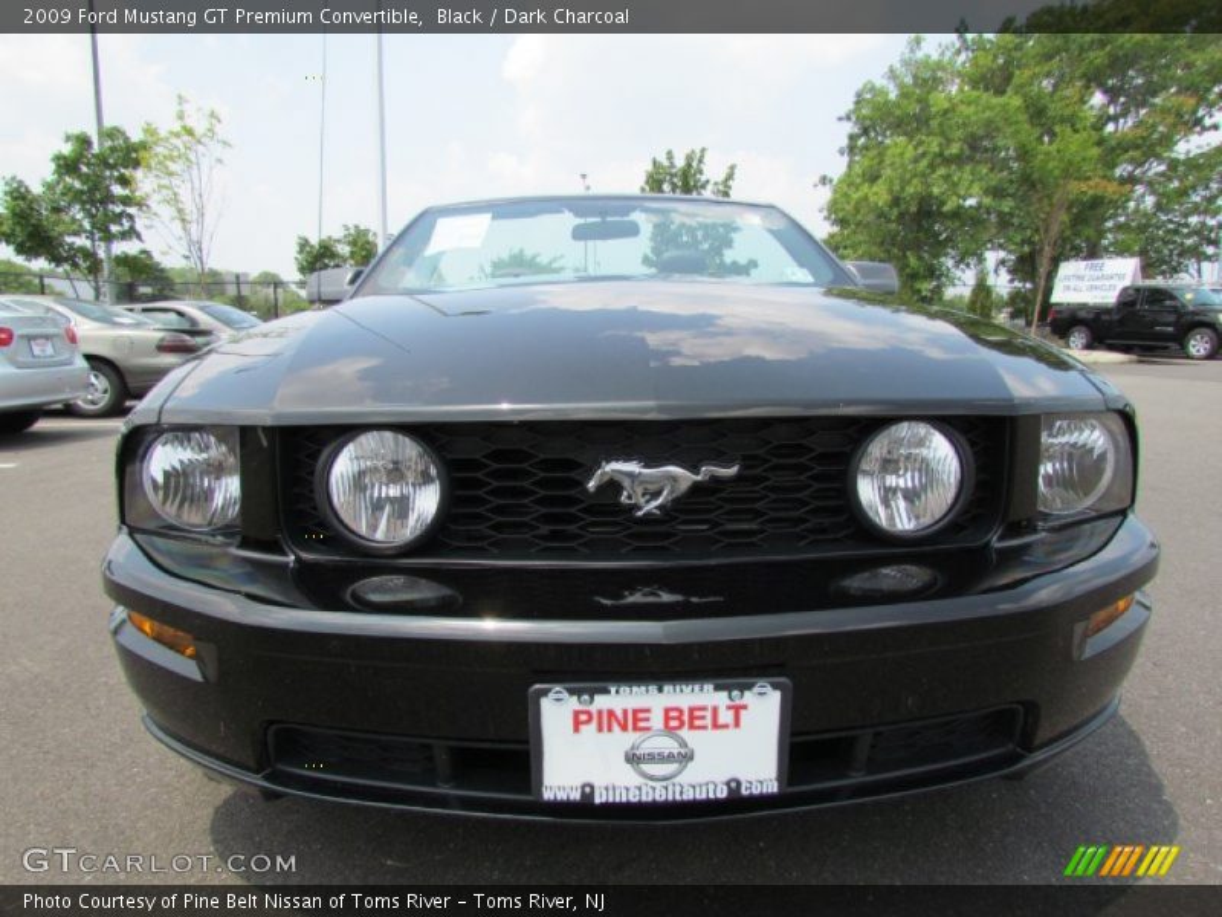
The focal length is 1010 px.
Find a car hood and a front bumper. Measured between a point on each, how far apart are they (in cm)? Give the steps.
Car hood: at (628, 358), depth ~ 159.5 cm
Front bumper: at (486, 670), depth ~ 144.8 cm
Offset in the image plane ~ 50.4 cm
Depth offset = 159.5 - 144.8 = 14.7 cm
Total distance = sqrt(offset in the image plane**2 + depth offset**2) = sqrt(50.4**2 + 14.7**2) = 52.5 cm
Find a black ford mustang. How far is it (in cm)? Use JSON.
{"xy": [623, 532], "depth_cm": 154.4}
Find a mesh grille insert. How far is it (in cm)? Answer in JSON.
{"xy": [703, 521], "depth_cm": 156.7}
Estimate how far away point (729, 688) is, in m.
1.463
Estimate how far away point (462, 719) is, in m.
1.477
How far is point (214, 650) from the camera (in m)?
1.521
